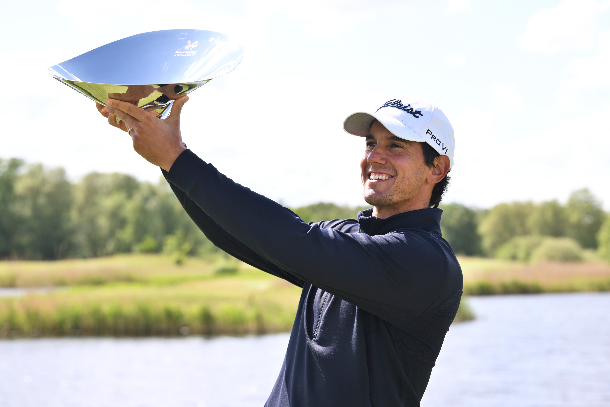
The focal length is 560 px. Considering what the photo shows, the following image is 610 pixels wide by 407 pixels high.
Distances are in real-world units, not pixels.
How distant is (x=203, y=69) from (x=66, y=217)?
48.4m

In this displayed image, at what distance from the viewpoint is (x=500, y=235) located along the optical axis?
59312mm

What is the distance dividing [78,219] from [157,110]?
48.9 m

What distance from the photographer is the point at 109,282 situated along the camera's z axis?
112ft

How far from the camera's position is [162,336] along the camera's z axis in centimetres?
2100

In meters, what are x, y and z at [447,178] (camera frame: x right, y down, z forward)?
(0.60, -0.11, 2.38)

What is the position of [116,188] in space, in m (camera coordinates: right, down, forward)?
(-18.07, -1.49, 54.19)

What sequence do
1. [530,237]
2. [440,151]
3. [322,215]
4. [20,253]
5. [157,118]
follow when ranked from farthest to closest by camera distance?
[530,237] > [20,253] > [322,215] > [440,151] > [157,118]

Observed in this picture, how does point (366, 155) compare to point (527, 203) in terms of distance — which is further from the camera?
point (527, 203)

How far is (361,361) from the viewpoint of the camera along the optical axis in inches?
67.9

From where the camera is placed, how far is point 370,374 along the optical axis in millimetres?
1742

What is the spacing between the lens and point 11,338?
21.0m

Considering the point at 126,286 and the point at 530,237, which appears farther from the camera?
the point at 530,237

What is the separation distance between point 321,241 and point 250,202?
22 centimetres

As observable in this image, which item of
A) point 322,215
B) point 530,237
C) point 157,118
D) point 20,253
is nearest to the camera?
point 157,118

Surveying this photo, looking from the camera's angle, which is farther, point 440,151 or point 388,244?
point 440,151

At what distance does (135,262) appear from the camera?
142 ft

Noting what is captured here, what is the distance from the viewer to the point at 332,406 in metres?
1.71

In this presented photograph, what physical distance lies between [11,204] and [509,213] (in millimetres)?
48812

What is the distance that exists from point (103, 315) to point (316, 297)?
20.6 meters

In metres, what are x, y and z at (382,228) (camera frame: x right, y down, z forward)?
(0.27, 0.09, 1.96)

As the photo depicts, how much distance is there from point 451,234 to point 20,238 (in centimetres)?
3886

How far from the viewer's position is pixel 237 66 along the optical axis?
5.73 feet
